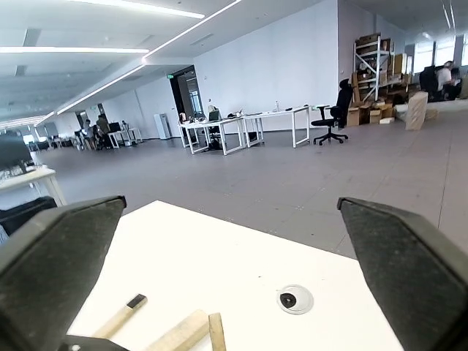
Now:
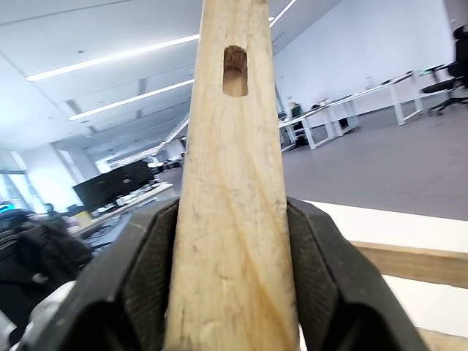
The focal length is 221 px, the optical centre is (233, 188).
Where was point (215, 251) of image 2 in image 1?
out of view
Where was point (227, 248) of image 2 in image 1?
out of view
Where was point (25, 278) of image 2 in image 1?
out of view
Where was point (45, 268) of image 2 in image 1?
out of view
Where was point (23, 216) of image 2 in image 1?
out of view
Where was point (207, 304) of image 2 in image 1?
out of view
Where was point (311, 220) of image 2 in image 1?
on the gripper
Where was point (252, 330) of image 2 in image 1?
out of view
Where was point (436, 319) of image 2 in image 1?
out of view
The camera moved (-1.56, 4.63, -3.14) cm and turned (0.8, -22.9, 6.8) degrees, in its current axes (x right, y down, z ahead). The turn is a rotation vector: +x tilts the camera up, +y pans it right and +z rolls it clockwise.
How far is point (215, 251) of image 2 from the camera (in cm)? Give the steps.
Match in image 1: out of view, so can't triangulate
Depth ≈ 7.0 cm
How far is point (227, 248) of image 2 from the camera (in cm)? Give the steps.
Match in image 1: out of view, so can't triangulate
Depth ≈ 7.0 cm
